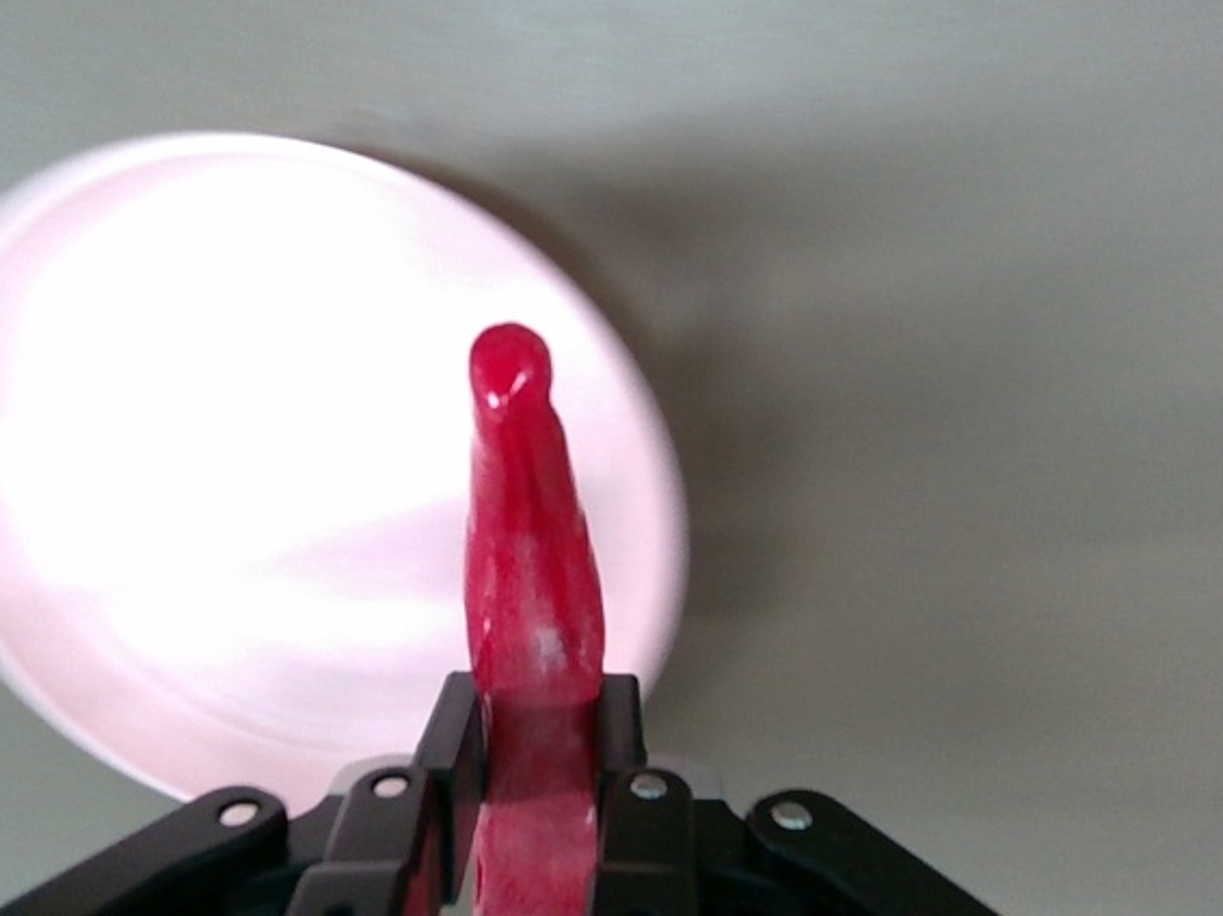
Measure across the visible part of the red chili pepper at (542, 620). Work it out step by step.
True size ≈ 2.2 cm
Endpoints: (467, 620), (601, 620)
Size in pixels = 601 - 467 = 134 px
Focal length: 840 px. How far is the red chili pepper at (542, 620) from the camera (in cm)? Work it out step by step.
Distance from the camera = focal length * true size / size in pixels = 840 * 2.2 / 134 = 13.8 cm
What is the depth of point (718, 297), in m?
0.210
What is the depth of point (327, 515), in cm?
23.2
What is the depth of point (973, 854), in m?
0.263
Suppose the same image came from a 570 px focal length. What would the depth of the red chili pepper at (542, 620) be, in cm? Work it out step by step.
Distance from the camera = focal length * true size / size in pixels = 570 * 2.2 / 134 = 9.4 cm
